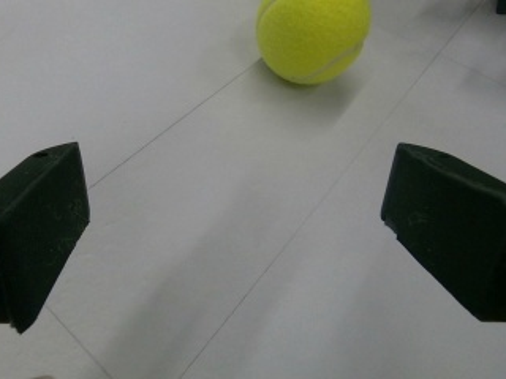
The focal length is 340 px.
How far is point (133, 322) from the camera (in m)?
0.138
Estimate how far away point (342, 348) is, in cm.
14.0
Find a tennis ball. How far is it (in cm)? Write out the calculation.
Pixel: (312, 32)
Endpoints: (258, 42), (362, 42)
Size in pixels = 362 - 258 = 104 px
Physical size ≈ 5.9 cm
Distance = focal length · physical size / size in pixels = 340 · 5.9 / 104 = 19.3 cm
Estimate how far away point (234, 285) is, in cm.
15.0
